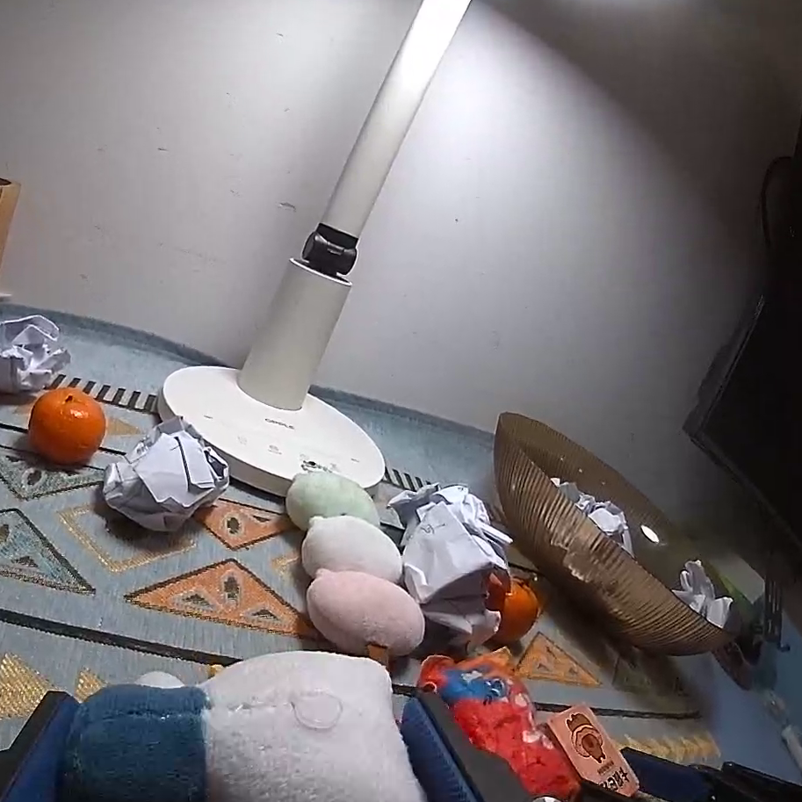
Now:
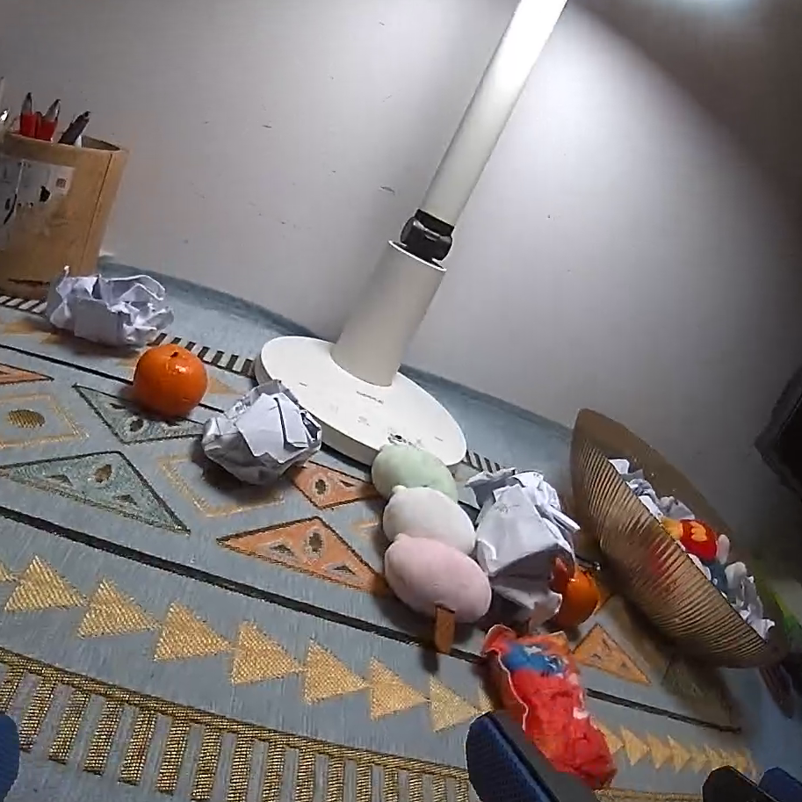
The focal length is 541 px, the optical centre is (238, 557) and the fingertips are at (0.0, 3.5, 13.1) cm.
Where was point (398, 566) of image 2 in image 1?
[322, 604]
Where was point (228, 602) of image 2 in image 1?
[142, 665]
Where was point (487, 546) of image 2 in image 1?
[416, 572]
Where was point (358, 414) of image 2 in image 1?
[268, 443]
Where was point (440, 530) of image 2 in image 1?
[364, 560]
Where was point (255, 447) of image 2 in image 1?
[158, 492]
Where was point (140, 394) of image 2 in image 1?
[36, 444]
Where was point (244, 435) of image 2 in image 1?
[145, 480]
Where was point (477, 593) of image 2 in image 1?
[409, 623]
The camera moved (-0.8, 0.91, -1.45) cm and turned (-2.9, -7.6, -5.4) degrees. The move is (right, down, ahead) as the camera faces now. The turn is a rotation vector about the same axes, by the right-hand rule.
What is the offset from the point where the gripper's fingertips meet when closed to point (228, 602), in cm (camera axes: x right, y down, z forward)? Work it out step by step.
Same point in image 1: (142, 665)
Lens distortion: too large to triangulate
Depth by eye ≈ 20.1 cm
Right of the camera = (x - centre x) * depth / focal length = (228 - 238) * 20.1 / 541 = -0.4 cm
Down from the camera = (y - centre y) * depth / focal length = (602 - 557) * 20.1 / 541 = 1.7 cm
From the fingertips = (right, down, depth) - fingertips = (-0.4, 1.7, 20.1) - (0.0, 3.5, 13.1) = (-0.4, -1.8, 7.0) cm
Would the fingertips close on that exact spot? no
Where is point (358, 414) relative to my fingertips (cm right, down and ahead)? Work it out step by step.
Same point in image 1: (268, 443)
Lens distortion: small
With the camera's turn undone = (268, 443) rotated by (2.9, 7.6, 5.4) degrees = (354, 419)
Disparity in y = 419 - 414 = 5 px, too small to triangulate
Depth by eye ≈ 32.0 cm
Right of the camera ≈ 7.5 cm
Down from the camera ≈ -8.9 cm
From the fingertips = (right, down, depth) - fingertips = (7.5, -8.9, 32.0) - (0.0, 3.5, 13.1) = (7.5, -12.4, 18.9) cm
Would the fingertips close on that exact spot? no
